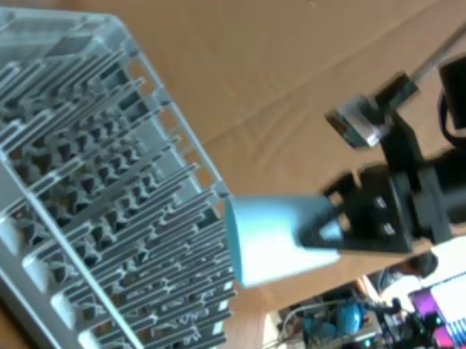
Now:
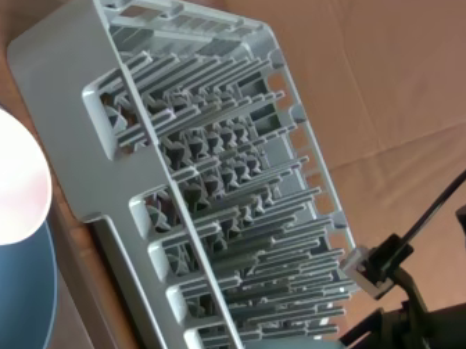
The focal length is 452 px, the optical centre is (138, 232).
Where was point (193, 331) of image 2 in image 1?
[87, 333]
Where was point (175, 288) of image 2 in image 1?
[59, 296]
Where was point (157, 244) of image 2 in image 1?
[31, 257]
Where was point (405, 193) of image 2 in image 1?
[275, 152]
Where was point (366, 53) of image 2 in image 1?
[214, 29]
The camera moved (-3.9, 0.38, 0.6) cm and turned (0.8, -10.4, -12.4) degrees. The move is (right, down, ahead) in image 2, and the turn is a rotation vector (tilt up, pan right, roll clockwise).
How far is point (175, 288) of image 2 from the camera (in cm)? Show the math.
Same point in image 1: (59, 296)
Lens distortion: small
Without the rotation = (59, 296) rotated by (-0.8, 10.4, 12.4) degrees = (129, 292)
Disparity in x = 129 - 175 = -46 px
Pixels from centre = 129 - 138 = -9 px
Depth = (focal length × move right - pixels from centre × move ahead) / disparity = (452 × (-3.9) - (-9) × 0.6) / (-46) = (-1762.8 - (-5.4)) / (-46) = -1757.4 / (-46) = 38.2 cm
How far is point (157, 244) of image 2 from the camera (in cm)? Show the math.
Same point in image 1: (31, 257)
Lens distortion: small
Without the rotation = (31, 257) rotated by (-0.8, 10.4, 12.4) degrees = (111, 248)
Disparity in x = 111 - 157 = -46 px
Pixels from centre = 111 - 138 = -27 px
Depth = (focal length × move right - pixels from centre × move ahead) / disparity = (452 × (-3.9) - (-27) × 0.6) / (-46) = (-1762.8 - (-16.2)) / (-46) = -1746.6 / (-46) = 38.0 cm
